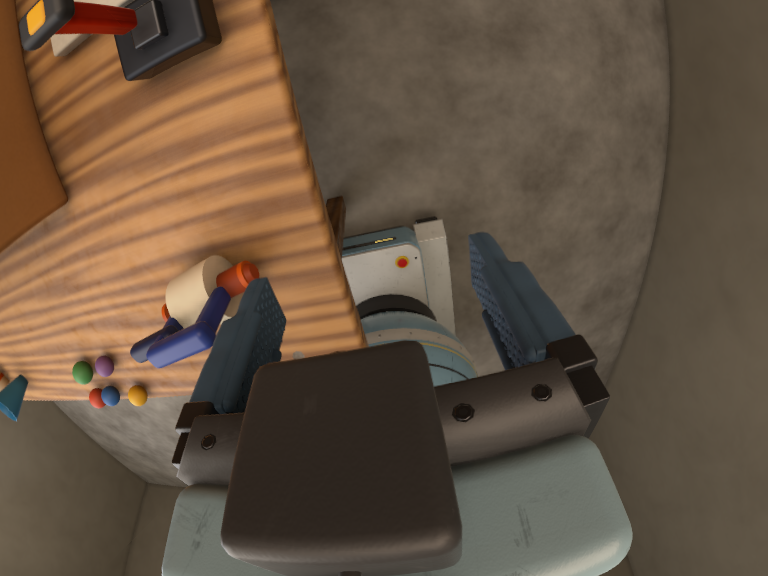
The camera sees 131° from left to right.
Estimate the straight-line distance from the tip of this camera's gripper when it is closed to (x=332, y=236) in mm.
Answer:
349

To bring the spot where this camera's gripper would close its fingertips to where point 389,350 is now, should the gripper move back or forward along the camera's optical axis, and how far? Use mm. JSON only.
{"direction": "back", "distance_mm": 104}

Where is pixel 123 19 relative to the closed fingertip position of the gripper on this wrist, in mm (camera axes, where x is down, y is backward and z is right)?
(-243, -12, -234)

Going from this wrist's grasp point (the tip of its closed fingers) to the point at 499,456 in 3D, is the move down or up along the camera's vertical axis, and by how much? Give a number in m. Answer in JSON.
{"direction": "down", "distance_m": 0.037}

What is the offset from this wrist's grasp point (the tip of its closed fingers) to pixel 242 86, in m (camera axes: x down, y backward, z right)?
(-0.245, -0.180, -0.169)

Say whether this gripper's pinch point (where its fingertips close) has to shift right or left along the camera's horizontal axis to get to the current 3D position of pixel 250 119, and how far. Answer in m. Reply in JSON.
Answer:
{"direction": "left", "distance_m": 0.162}

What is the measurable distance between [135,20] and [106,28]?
40mm

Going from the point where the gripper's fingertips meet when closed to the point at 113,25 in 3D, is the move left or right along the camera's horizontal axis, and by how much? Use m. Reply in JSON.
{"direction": "left", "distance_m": 0.236}

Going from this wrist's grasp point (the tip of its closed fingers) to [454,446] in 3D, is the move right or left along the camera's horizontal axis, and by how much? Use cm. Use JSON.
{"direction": "right", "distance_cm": 2.0}

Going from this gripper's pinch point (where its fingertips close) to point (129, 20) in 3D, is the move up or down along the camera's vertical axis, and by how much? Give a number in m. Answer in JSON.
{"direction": "up", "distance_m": 0.249}

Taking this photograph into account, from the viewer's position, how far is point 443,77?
3.140 feet

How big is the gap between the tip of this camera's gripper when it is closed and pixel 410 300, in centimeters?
102.9

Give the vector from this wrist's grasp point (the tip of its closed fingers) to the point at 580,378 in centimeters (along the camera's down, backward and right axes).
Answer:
(2.7, 8.3, 5.7)

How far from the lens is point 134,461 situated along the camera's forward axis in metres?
2.469

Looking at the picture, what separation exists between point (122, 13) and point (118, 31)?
2.0 centimetres

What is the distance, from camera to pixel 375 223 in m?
1.257

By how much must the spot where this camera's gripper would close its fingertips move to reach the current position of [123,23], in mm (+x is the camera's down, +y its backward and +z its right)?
(-241, -15, -235)

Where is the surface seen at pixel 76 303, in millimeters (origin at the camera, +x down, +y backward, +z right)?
(32, -496, -645)

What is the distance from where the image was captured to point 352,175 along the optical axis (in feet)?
3.749

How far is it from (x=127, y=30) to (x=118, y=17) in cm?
2.9
